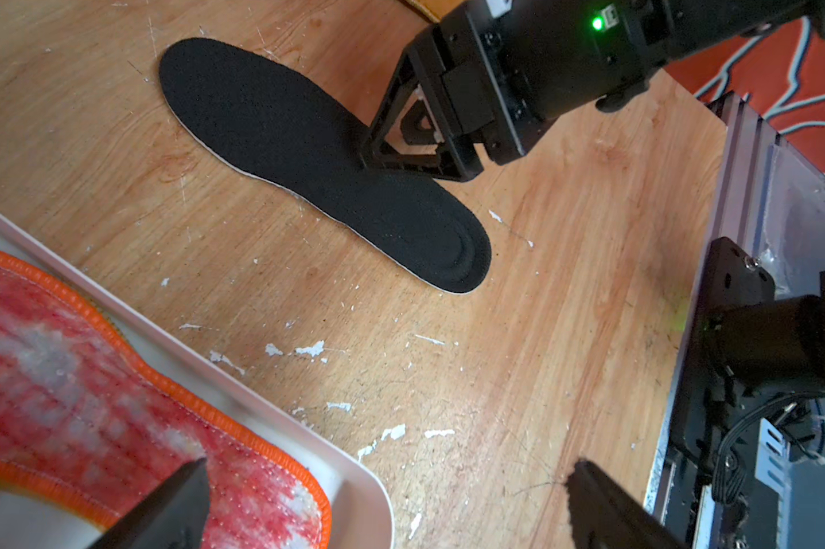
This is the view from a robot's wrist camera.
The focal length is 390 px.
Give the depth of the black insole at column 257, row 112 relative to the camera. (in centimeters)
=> 23.8 cm
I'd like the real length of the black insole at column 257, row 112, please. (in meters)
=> 0.237 m
